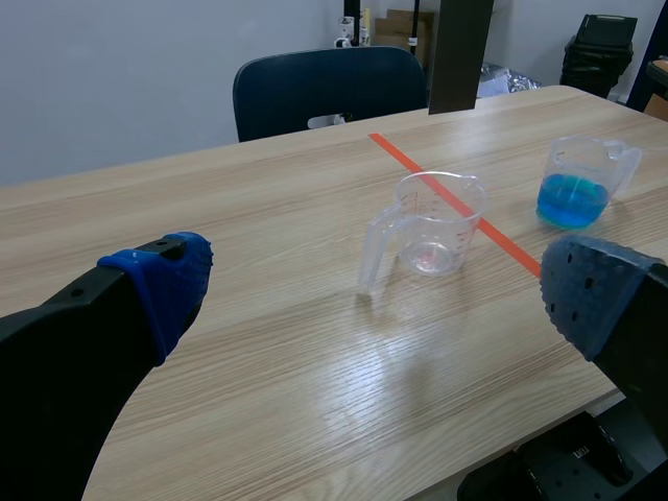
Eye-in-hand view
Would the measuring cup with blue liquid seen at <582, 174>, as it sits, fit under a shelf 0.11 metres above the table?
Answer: yep
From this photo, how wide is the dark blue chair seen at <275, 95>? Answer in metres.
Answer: Somewhere near 0.131 metres.
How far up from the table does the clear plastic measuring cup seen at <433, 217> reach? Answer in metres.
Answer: I'd say 0.087 metres.
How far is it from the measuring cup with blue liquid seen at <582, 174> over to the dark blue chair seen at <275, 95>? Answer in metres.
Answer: Looks like 0.597 metres.
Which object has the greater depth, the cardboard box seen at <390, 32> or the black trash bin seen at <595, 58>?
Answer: The farther one is the cardboard box.
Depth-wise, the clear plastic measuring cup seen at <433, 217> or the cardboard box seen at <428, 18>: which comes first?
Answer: The clear plastic measuring cup sits closer.
